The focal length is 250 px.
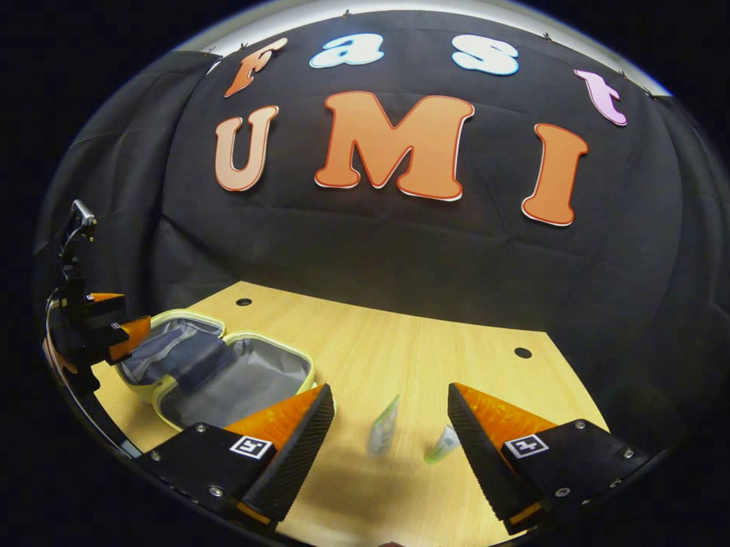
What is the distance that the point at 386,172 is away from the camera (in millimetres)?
524

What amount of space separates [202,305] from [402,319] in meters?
0.63

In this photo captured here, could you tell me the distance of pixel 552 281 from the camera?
51.1cm

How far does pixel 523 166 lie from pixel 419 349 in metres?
0.53

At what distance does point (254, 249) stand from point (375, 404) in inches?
25.05

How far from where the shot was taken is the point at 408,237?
1.918 feet

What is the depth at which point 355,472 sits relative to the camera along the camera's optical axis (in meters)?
0.24

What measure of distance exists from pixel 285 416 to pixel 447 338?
0.57 meters

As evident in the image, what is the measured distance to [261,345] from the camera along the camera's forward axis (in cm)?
41.5

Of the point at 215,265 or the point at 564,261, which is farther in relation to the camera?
the point at 215,265

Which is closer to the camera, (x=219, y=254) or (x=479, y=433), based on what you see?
(x=479, y=433)

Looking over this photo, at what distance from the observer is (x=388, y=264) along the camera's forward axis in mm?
636

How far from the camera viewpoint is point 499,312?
60.0 cm

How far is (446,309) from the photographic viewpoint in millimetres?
647

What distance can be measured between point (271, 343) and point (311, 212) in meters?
0.39

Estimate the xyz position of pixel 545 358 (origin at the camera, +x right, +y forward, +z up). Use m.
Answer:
(0.477, 0.501, -0.243)

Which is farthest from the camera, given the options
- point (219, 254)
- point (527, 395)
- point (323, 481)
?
point (219, 254)

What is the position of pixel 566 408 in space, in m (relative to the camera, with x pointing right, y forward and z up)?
(0.422, 0.322, -0.311)

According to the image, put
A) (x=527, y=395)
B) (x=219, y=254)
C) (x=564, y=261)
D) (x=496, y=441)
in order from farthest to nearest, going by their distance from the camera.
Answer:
(x=219, y=254), (x=564, y=261), (x=527, y=395), (x=496, y=441)

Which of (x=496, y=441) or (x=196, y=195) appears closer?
(x=496, y=441)

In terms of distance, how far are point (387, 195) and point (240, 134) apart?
522 millimetres

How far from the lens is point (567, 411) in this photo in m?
0.31

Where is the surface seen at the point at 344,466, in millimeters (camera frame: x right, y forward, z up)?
(-37, 249, -303)
